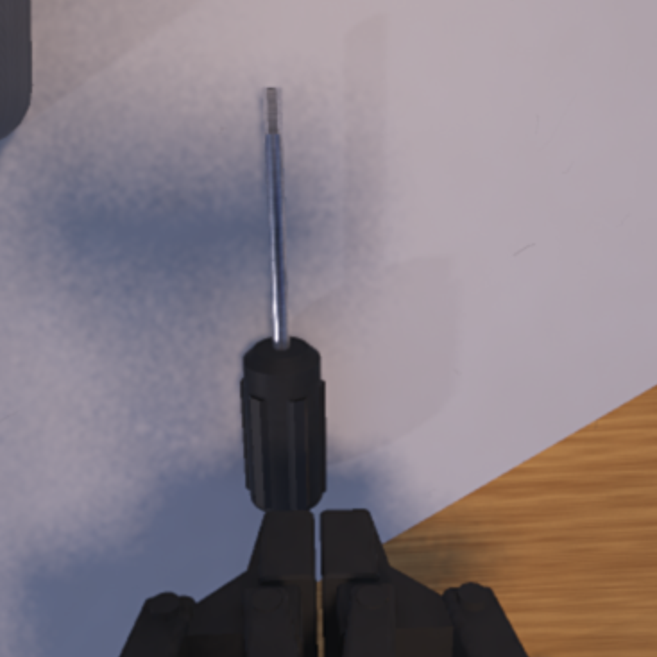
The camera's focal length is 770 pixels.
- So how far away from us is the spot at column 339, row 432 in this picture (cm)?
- approximately 21.6cm
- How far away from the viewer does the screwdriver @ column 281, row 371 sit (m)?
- approximately 0.186m
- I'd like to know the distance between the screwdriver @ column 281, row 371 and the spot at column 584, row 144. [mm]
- approximately 91mm
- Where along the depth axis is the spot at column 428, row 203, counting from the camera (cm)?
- approximately 19.1cm
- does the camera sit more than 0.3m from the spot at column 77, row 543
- no
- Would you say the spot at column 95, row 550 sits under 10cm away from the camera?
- no
